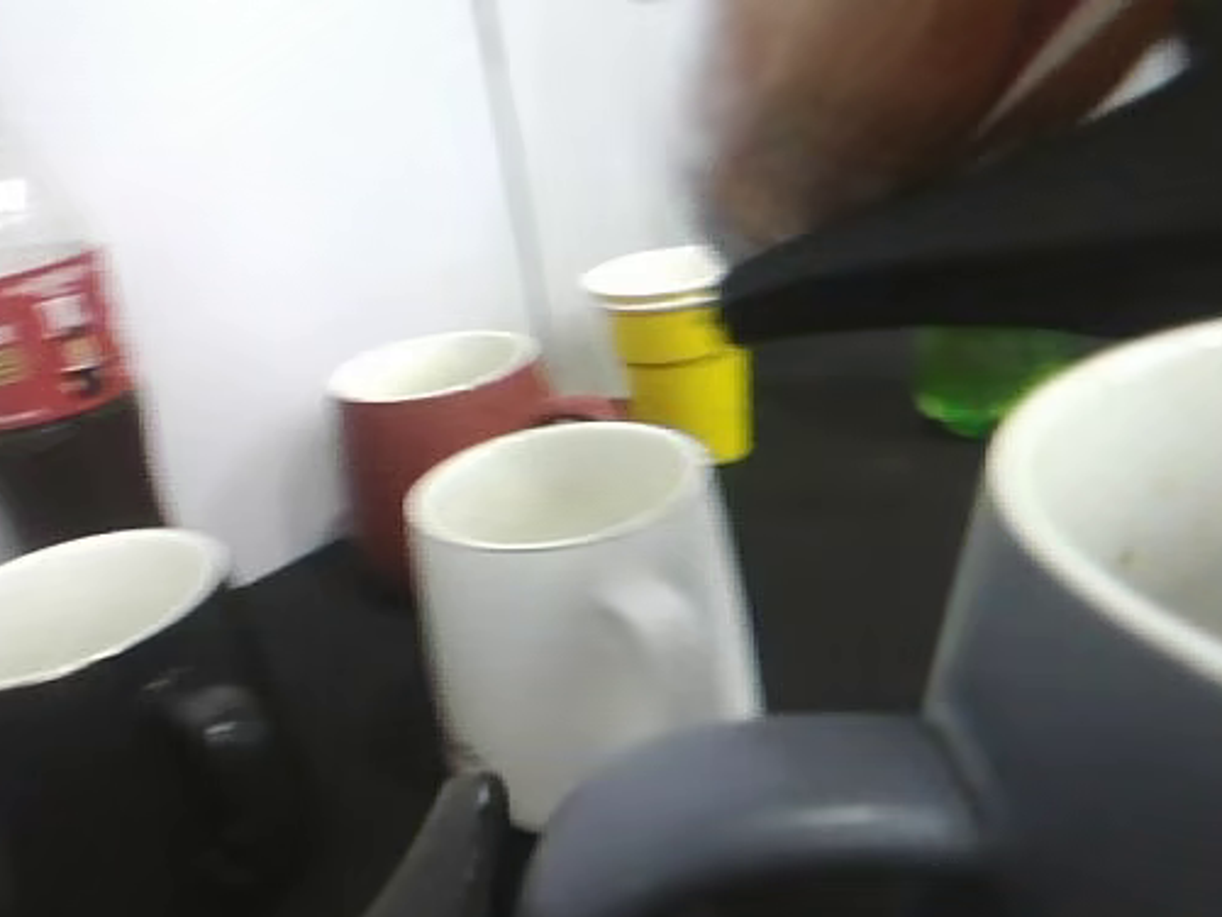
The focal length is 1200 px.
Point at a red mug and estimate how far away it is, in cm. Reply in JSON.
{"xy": [450, 415], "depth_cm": 42.6}
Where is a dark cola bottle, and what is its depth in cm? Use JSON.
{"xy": [10, 367], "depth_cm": 35.9}
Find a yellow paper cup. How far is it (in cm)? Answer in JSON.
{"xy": [669, 342], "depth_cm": 51.3}
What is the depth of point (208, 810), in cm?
28.8
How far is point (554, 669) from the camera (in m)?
0.296
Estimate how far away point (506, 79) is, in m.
0.557
